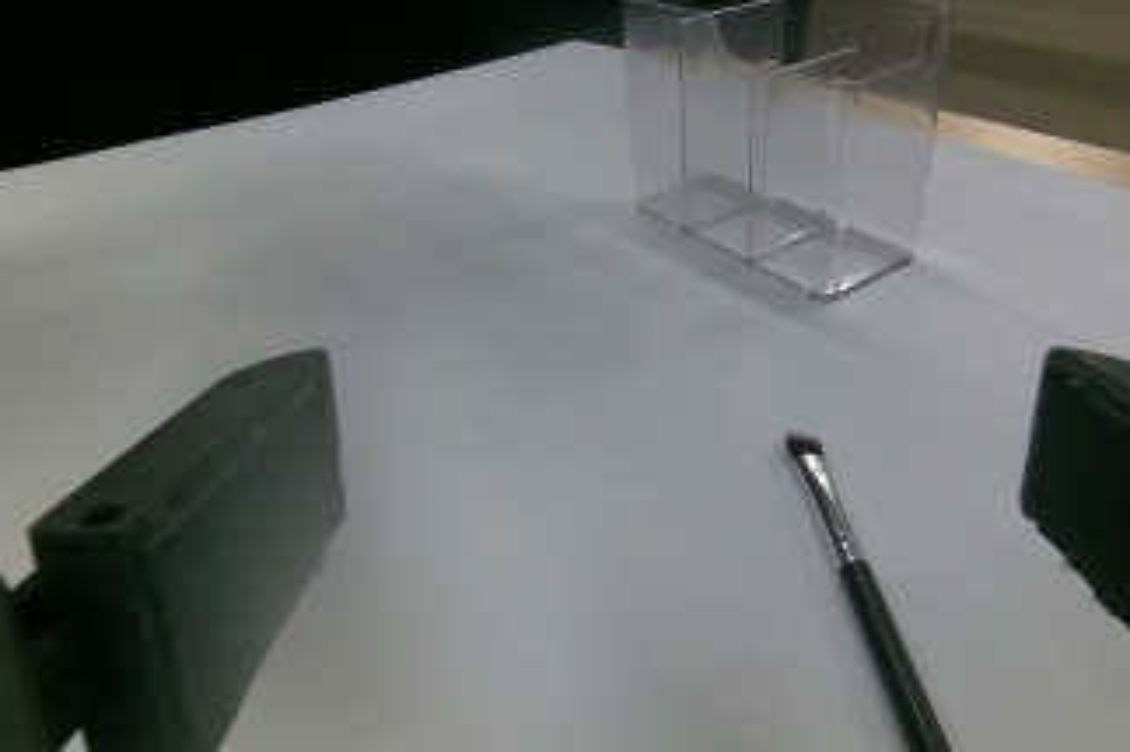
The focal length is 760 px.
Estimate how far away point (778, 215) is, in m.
0.294
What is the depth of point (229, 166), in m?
0.488
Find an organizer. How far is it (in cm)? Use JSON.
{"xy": [781, 75], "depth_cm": 26.4}
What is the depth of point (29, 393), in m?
0.287
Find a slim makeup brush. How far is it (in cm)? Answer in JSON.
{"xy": [802, 445], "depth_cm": 22.2}
